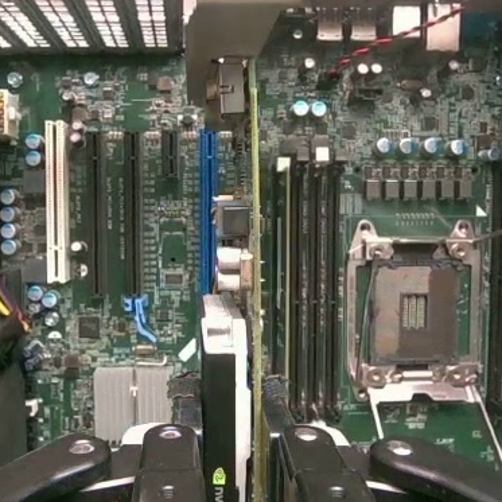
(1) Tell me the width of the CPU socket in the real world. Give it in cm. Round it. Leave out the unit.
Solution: 8
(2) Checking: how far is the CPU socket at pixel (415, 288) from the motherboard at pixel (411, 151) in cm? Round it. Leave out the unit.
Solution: 8
